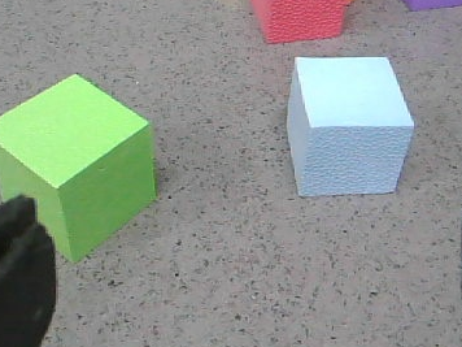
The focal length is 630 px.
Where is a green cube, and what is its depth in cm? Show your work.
Pixel: (73, 150)
Edges: (28, 101), (125, 223)
Size in pixels = √((125 − 28)² + (223 − 101)²) = 156 px
Real size ≈ 8.4 cm
Depth = focal length × real size / size in pixels = 630 × 8.4 / 156 = 33.9 cm
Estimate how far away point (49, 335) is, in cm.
30.9
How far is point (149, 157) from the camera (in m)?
0.35
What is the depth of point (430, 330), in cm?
32.5
